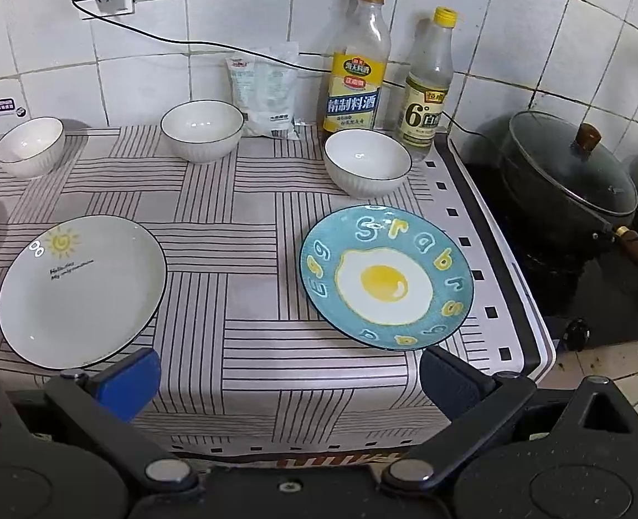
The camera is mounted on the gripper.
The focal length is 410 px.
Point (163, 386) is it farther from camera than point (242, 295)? No.
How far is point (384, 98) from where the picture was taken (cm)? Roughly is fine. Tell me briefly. 66 centimetres.
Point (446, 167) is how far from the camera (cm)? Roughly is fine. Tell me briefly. Looks like 66 centimetres.
